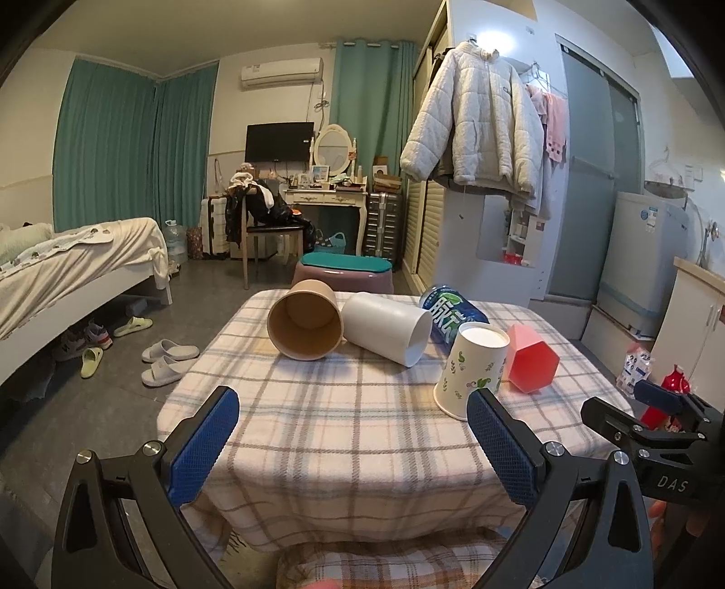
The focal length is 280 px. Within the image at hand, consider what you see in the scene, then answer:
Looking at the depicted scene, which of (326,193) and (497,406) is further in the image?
(326,193)

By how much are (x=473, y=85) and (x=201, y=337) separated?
5.836ft

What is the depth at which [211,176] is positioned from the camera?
2.689 meters

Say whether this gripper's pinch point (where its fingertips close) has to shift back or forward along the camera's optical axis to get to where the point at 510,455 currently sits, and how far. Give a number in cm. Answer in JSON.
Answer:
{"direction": "back", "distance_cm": 6.2}

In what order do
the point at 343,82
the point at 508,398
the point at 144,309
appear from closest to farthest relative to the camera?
1. the point at 508,398
2. the point at 144,309
3. the point at 343,82

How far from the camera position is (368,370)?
324 millimetres

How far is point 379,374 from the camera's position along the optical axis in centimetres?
31.7

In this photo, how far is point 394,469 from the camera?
7.77 inches

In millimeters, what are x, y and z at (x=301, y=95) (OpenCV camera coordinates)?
(-538, -2275, 2275)

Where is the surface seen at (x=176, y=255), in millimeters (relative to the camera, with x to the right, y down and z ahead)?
(-1798, -557, 2409)

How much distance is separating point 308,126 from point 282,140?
0.306 metres

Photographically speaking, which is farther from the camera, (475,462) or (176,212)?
(176,212)

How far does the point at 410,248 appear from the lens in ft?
7.706

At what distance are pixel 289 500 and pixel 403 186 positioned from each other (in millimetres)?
2580

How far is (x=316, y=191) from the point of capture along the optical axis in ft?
7.613

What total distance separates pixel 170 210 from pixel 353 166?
2.380 m

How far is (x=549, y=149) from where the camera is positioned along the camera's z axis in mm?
956

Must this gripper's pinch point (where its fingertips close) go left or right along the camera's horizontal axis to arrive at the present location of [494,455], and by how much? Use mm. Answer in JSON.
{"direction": "right", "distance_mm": 50}

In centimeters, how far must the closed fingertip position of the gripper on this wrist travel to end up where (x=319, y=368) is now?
19.8

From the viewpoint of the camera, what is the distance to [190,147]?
2.561 meters

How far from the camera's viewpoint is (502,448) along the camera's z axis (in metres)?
0.074

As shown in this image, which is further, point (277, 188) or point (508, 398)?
point (277, 188)

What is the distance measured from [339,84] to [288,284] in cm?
218.8

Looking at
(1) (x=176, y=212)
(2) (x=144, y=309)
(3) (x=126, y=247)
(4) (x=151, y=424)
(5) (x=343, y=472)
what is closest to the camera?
(5) (x=343, y=472)

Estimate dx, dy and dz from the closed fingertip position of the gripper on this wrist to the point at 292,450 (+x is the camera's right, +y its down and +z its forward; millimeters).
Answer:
(-49, 82, 78)

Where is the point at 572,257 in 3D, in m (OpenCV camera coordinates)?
(1.355, -0.325, 1.302)

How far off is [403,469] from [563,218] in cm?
171.1
